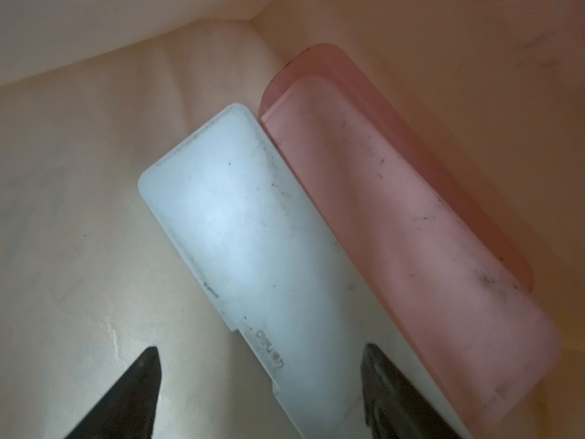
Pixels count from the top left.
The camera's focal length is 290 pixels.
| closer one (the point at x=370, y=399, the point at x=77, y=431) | the point at x=77, y=431 |
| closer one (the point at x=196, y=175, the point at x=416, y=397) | the point at x=416, y=397 |
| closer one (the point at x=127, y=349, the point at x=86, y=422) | the point at x=86, y=422 |
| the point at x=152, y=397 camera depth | 8.7 centimetres |
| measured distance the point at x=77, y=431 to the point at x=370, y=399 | 7.9 centimetres |
